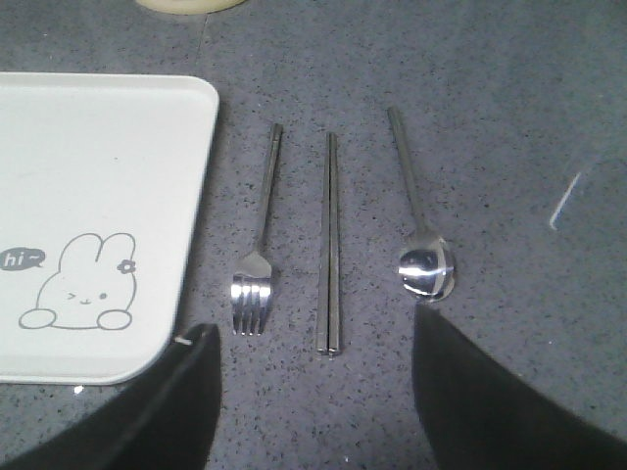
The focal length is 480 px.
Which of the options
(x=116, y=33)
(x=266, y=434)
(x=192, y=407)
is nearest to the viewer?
(x=192, y=407)

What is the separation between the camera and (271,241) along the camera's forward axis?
0.333 m

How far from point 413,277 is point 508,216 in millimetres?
90

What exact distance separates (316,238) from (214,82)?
0.191 metres

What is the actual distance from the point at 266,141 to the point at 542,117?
0.230 m

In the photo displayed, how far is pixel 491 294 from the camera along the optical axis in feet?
1.013

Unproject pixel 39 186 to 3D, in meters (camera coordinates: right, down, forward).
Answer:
(-0.199, -0.027, 0.358)

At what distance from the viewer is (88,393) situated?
0.893 ft

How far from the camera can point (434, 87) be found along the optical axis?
43.0 centimetres

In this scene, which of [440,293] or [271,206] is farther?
[271,206]

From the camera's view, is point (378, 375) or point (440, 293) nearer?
point (378, 375)

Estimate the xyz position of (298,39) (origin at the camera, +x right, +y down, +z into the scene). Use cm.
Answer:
(-1.2, -17.9, 47.1)

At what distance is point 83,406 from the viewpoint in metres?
0.268

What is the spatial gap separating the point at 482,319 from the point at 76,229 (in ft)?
0.904

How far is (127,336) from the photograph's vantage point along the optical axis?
0.290 meters

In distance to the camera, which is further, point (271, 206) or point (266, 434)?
point (271, 206)

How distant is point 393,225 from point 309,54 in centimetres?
20.8

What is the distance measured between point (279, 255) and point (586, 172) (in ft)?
0.794

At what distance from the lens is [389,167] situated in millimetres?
372

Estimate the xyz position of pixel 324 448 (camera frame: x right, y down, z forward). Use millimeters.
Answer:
(8, 119, 255)

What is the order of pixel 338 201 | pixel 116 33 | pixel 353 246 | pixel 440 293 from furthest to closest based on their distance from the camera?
pixel 116 33 → pixel 338 201 → pixel 353 246 → pixel 440 293

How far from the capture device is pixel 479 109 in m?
0.412

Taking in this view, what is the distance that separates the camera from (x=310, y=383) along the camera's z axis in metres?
0.275
